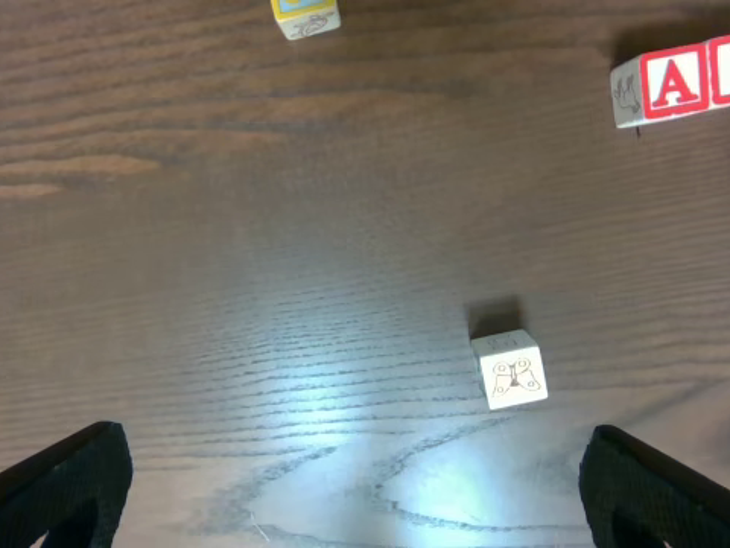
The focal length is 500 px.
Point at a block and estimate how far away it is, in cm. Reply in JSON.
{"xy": [507, 350], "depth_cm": 24.7}
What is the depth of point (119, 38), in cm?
26.5
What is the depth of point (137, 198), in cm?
27.9
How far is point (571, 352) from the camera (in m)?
0.28
